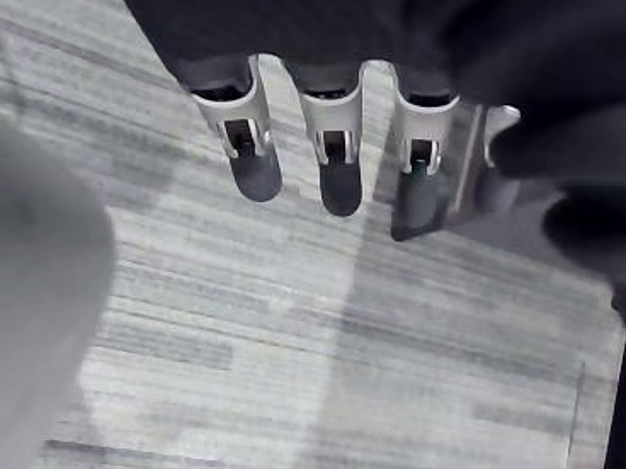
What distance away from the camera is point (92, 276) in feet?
0.22

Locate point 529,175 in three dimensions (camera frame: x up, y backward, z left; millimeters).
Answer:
(8, -70, -31)

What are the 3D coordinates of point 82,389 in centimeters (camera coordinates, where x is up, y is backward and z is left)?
(-15.8, -55.2, 22.7)

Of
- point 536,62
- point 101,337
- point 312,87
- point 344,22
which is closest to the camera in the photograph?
point 536,62

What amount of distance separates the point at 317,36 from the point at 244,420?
0.54 m

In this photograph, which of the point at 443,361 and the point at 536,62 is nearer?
the point at 536,62

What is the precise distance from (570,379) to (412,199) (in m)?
0.59

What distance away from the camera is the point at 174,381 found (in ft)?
1.85

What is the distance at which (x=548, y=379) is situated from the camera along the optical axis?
25.23 inches

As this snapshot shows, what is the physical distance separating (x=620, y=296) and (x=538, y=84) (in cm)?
3.5

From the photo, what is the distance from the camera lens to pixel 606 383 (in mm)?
655

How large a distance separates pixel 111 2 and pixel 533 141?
0.62 m

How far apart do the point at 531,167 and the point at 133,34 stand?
23.64 inches

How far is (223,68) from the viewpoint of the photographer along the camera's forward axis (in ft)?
0.38

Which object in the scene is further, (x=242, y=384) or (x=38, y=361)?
(x=242, y=384)

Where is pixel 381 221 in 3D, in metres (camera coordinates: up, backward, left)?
(0.015, -0.620, -0.084)

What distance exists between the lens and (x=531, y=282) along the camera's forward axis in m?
0.65

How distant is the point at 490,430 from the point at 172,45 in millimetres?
641

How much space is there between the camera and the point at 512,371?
633 mm

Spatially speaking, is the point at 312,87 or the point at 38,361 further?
the point at 312,87

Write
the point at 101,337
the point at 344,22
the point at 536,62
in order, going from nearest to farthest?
the point at 536,62 → the point at 344,22 → the point at 101,337

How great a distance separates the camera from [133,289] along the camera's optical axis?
0.57m

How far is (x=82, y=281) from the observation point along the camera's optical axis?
65 millimetres
